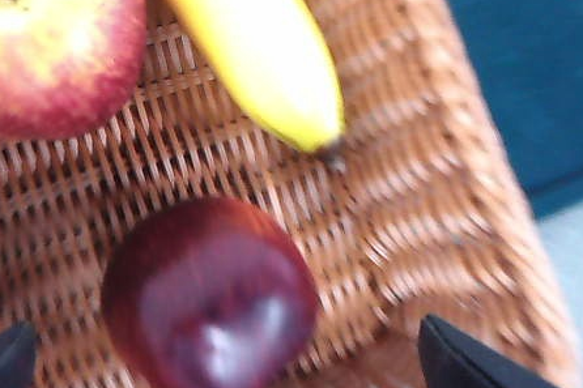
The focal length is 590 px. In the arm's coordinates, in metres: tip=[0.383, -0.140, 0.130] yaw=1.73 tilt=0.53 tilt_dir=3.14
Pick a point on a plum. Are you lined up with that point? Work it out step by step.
Plum: at (211, 303)
Going straight down, the gripper lands at: (222, 326)
Gap right in the picture ~ -0.003 m
Gap up in the picture ~ 0.006 m
Picture right, in the arm's axes = (cos(yaw), sin(yaw)) = (cos(1.73), sin(1.73)) = (-0.159, 0.987)
Picture up, in the arm's axes = (-sin(yaw), cos(yaw)) = (-0.987, -0.159)
Move = gap right * picture right + gap up * picture up = -0.003 * (-0.159, 0.987) + 0.006 * (-0.987, -0.159) = (-0.005, -0.004) m
Target = tip + move = (0.383, -0.140) + (-0.005, -0.004) = (0.378, -0.144) m
Distance to move = sqrt((-0.005)**2 + (-0.004)**2) = 0.006 m
Lined up (within 0.02 m)? 0.006 < 0.02, so yes
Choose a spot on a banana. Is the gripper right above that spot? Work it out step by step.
Banana: at (233, 8)
Going straight down, the gripper lands at: (222, 326)
Gap right in the picture ~ 0.004 m
Gap up in the picture ~ 0.096 m
Picture right, in the arm's axes = (cos(yaw), sin(yaw)) = (cos(1.73), sin(1.73)) = (-0.159, 0.987)
Picture up, in the arm's axes = (-sin(yaw), cos(yaw)) = (-0.987, -0.159)
Move = gap right * picture right + gap up * picture up = 0.004 * (-0.159, 0.987) + 0.096 * (-0.987, -0.159) = (-0.095, -0.011) m
Target = tip + move = (0.383, -0.140) + (-0.095, -0.011) = (0.288, -0.151) m
Distance to move = sqrt((-0.095)**2 + (-0.011)**2) = 0.096 m
Lined up (within 0.02 m)? 0.096 >= 0.02, so no
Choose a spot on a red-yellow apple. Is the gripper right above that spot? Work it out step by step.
Red-yellow apple: at (16, 8)
Going straight down, the gripper lands at: (222, 326)
Gap right in the picture ~ -0.052 m
Gap up in the picture ~ 0.079 m
Picture right, in the arm's axes = (cos(yaw), sin(yaw)) = (cos(1.73), sin(1.73)) = (-0.159, 0.987)
Picture up, in the arm's axes = (-sin(yaw), cos(yaw)) = (-0.987, -0.159)
Move = gap right * picture right + gap up * picture up = -0.052 * (-0.159, 0.987) + 0.079 * (-0.987, -0.159) = (-0.070, -0.064) m
Target = tip + move = (0.383, -0.140) + (-0.070, -0.064) = (0.313, -0.204) m
Distance to move = sqrt((-0.070)**2 + (-0.064)**2) = 0.095 m
Lined up (within 0.02 m)? 0.095 >= 0.02, so no
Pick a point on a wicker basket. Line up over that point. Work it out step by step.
Wicker basket: at (428, 205)
Going straight down, the gripper lands at: (222, 326)
Gap right in the picture ~ 0.069 m
Gap up in the picture ~ 0.037 m
Picture right, in the arm's axes = (cos(yaw), sin(yaw)) = (cos(1.73), sin(1.73)) = (-0.159, 0.987)
Picture up, in the arm's axes = (-sin(yaw), cos(yaw)) = (-0.987, -0.159)
Move = gap right * picture right + gap up * picture up = 0.069 * (-0.159, 0.987) + 0.037 * (-0.987, -0.159) = (-0.047, 0.062) m
Target = tip + move = (0.383, -0.140) + (-0.047, 0.062) = (0.336, -0.078) m
Distance to move = sqrt((-0.047)**2 + 0.062**2) = 0.078 m
Already lined up (within 0.02 m)? 0.078 >= 0.02, so no
